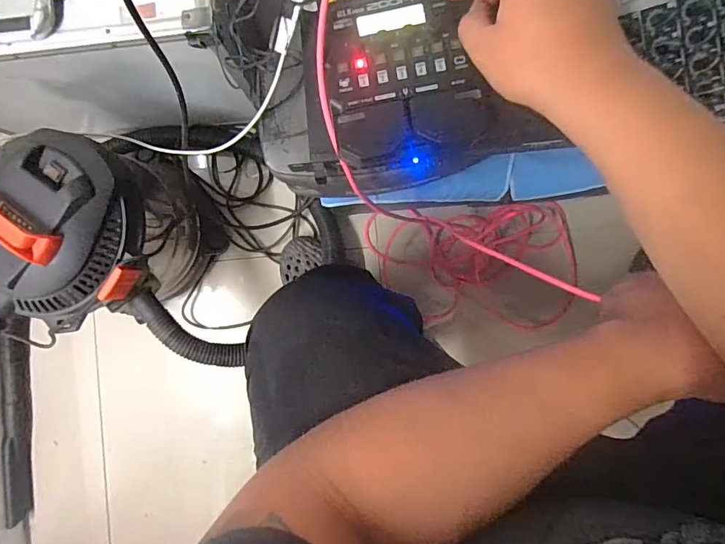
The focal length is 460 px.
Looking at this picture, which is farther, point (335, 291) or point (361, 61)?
point (335, 291)

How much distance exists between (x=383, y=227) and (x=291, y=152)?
0.42 meters

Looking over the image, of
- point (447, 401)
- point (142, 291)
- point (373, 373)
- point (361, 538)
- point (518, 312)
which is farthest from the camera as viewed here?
point (518, 312)

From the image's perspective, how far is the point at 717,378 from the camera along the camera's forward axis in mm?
334

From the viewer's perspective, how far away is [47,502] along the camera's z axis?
924 millimetres

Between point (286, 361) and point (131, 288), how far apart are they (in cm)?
35.5

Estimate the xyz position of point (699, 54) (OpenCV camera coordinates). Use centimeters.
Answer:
(27.4, -18.1, 40.6)

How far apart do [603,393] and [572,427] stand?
0.099 feet

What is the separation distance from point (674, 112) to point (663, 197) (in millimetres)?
50

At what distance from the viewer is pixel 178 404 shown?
3.331 feet

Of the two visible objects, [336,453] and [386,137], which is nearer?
[336,453]

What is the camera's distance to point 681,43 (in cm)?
40.4

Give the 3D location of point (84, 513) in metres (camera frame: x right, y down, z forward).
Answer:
(-0.590, 0.509, 0.935)

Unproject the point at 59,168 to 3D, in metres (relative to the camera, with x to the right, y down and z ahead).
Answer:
(-0.390, -0.133, 0.540)

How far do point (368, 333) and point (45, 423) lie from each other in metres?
0.90

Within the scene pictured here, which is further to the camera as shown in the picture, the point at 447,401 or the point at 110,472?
the point at 110,472

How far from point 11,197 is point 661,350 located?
67.5 centimetres

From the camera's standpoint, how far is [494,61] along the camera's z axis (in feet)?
1.08

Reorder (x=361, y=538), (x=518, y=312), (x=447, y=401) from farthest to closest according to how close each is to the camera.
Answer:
(x=518, y=312)
(x=447, y=401)
(x=361, y=538)

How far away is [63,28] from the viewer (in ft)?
1.67

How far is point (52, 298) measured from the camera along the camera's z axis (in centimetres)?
56.3

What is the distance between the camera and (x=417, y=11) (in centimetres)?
39.2

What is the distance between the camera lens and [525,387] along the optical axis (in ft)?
1.05
